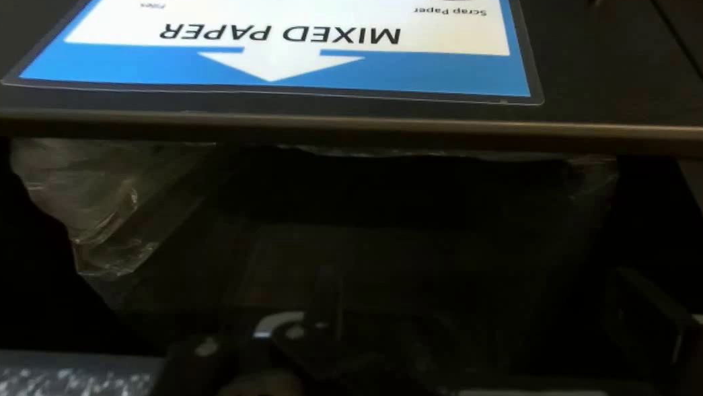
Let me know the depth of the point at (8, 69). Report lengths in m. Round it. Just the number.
0.29
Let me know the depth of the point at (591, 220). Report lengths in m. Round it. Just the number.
0.33
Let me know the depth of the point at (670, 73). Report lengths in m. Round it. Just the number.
0.26
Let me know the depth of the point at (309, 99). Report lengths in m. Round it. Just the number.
0.26
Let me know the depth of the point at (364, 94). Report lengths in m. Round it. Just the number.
0.26
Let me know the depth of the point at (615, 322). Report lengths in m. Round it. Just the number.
0.15
